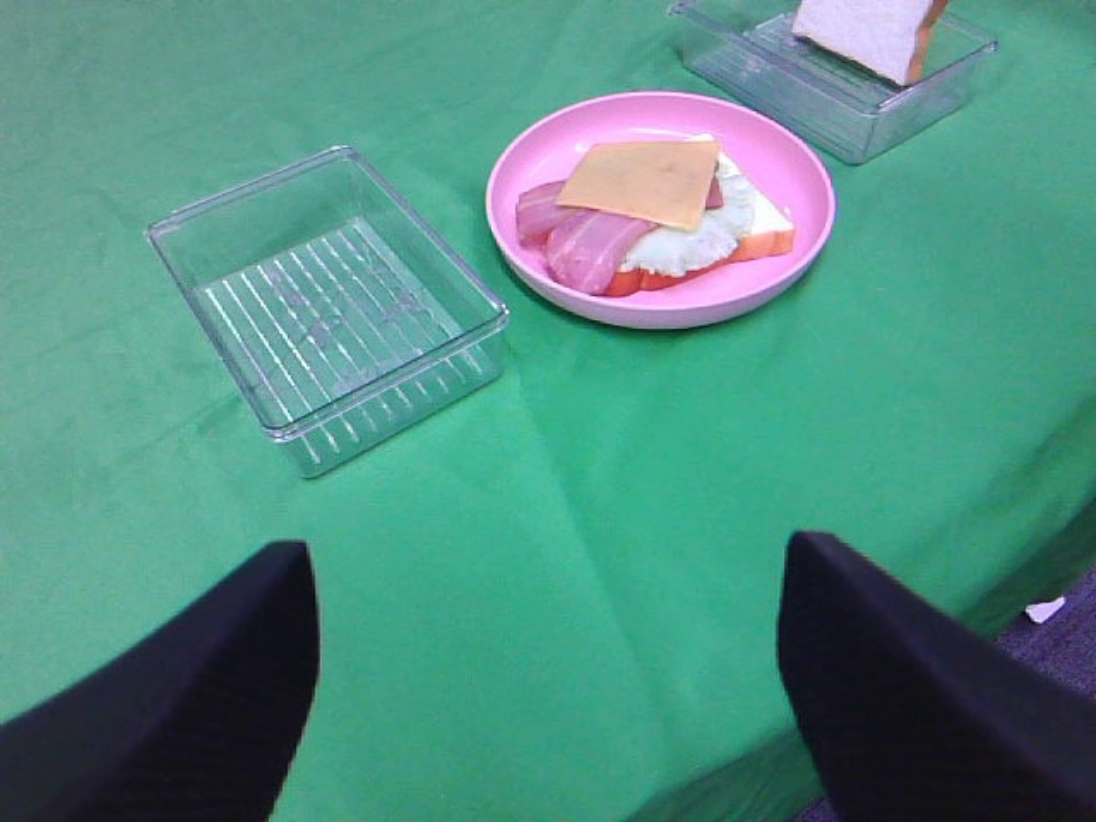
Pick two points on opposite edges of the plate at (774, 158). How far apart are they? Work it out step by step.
Physical size ≈ 20.8 cm
Edge pixels: (487, 209), (834, 209)
Size in the image = 834 - 487 = 347 px
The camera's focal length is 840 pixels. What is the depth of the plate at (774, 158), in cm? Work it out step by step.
Depth = focal length * physical size / size in the image = 840 * 20.8 / 347 = 50.4 cm
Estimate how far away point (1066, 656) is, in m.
1.067
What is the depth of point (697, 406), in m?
0.447
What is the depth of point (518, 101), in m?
0.644
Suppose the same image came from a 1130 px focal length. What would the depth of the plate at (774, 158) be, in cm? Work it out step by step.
Depth = focal length * physical size / size in the image = 1130 * 20.8 / 347 = 67.7 cm
